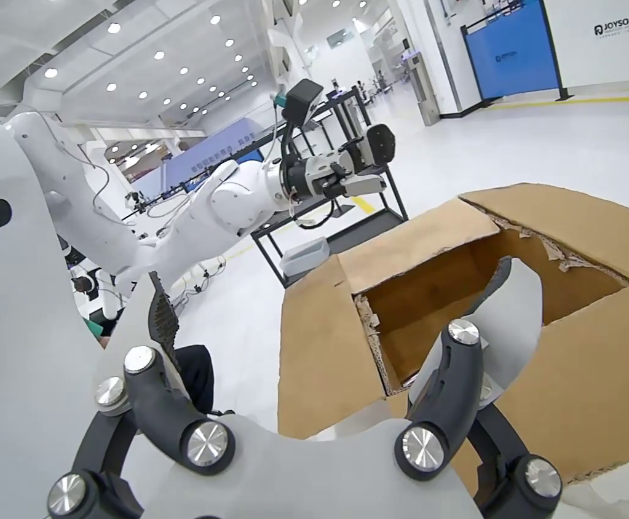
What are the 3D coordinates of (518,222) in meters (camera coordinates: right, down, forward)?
(0.251, -0.046, 0.350)

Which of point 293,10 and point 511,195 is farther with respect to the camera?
point 293,10

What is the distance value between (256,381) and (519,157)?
2.56m

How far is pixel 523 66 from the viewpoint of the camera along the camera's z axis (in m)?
3.06

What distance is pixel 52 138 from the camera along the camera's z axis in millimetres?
424

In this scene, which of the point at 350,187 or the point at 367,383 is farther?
the point at 350,187

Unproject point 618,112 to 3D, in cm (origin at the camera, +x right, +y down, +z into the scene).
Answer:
(241.4, -116.6, 202.2)

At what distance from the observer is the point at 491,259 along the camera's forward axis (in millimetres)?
457

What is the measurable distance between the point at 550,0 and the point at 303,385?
4013 millimetres

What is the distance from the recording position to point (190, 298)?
3283mm

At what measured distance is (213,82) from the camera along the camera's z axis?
5.30 metres

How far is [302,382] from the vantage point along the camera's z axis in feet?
1.11

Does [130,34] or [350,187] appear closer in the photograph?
[350,187]

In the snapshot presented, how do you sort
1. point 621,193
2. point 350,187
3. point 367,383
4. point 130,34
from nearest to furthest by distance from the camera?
point 367,383 < point 350,187 < point 621,193 < point 130,34

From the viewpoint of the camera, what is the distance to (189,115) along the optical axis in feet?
18.17

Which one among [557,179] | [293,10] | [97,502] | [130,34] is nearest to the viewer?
[97,502]

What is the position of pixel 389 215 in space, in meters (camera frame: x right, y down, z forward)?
(0.444, -0.272, 1.824)

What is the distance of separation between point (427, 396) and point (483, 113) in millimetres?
4697

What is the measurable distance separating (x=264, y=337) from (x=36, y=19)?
462.0 cm

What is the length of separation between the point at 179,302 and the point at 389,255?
311.2 centimetres

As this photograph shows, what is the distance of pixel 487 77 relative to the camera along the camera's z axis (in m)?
3.64

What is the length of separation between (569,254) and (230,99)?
630.9 cm

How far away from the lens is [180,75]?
511.4 centimetres
